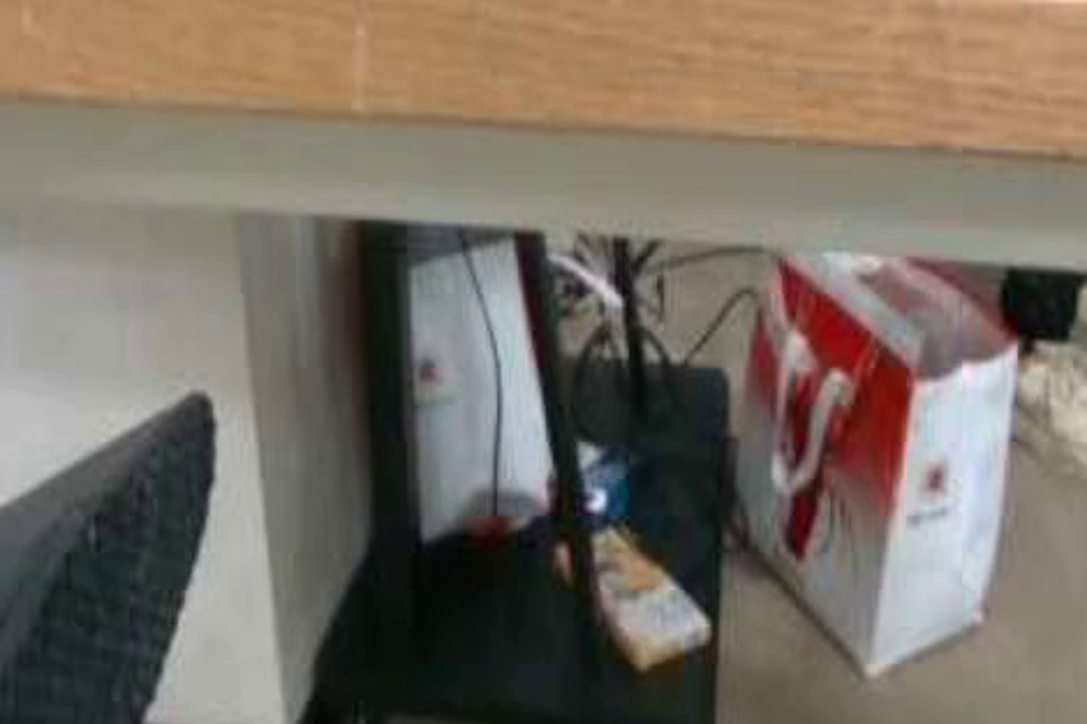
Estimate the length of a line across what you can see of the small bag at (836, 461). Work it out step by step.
Real span ≈ 35.1 cm
Opposite edges: (738, 452), (1005, 479)
Apparent span = √((1005 − 738)² + (479 − 452)²) = 268 px
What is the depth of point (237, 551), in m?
1.119
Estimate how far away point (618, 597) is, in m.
1.303
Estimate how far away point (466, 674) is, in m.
1.232
